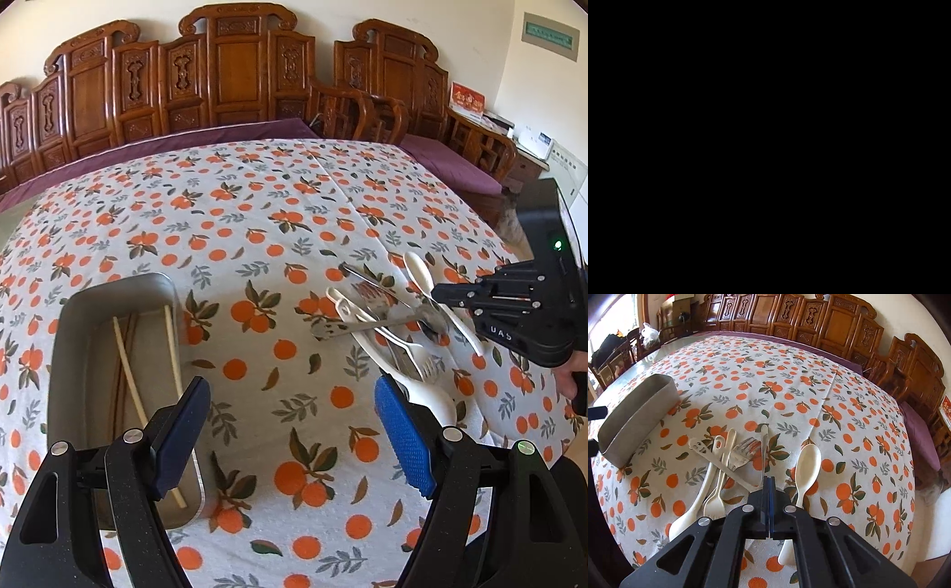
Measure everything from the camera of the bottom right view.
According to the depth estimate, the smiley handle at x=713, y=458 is 17.6 cm from the camera.
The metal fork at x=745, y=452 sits 18.0 cm from the camera.
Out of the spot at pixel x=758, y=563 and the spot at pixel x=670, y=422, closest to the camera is the spot at pixel x=758, y=563.
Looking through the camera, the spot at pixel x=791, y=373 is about 33.2 cm away.
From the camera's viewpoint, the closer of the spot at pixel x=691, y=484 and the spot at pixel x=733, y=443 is the spot at pixel x=691, y=484.
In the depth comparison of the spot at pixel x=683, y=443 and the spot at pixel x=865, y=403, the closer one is the spot at pixel x=683, y=443.
